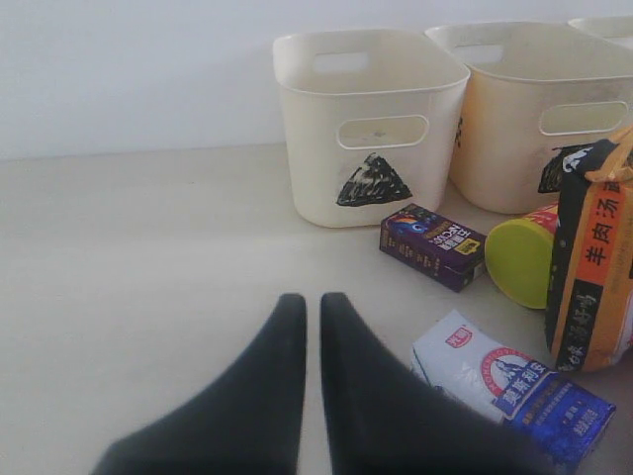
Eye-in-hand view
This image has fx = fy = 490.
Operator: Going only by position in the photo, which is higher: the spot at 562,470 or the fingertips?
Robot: the fingertips
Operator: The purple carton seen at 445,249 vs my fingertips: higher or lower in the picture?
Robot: higher
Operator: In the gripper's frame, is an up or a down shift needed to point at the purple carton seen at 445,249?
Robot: down
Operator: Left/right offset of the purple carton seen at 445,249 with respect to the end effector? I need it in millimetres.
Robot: 105 to the right
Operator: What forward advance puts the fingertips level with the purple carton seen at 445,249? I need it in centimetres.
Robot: 26.0
